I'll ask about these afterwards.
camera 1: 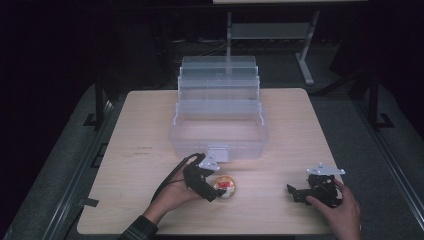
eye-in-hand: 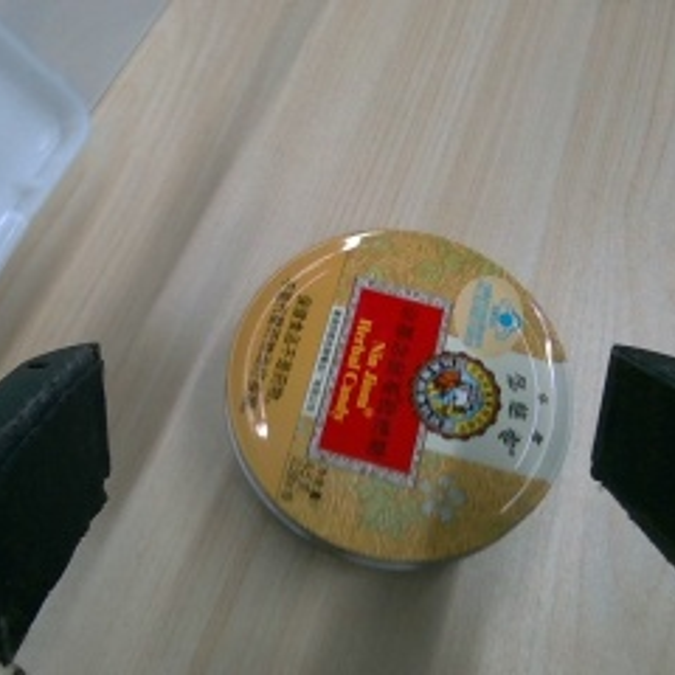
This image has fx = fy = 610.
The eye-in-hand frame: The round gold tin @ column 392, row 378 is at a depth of 12 centimetres.
